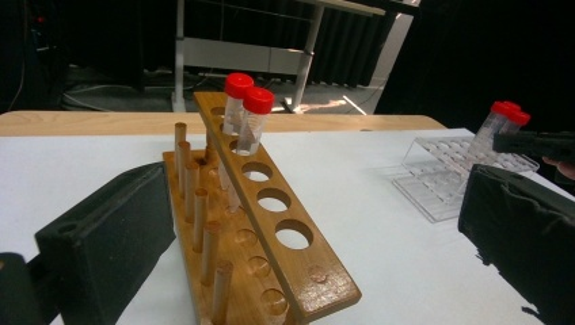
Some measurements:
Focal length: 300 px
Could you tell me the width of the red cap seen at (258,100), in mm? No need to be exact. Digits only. 19
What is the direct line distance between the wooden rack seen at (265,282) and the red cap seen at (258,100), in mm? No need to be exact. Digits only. 134
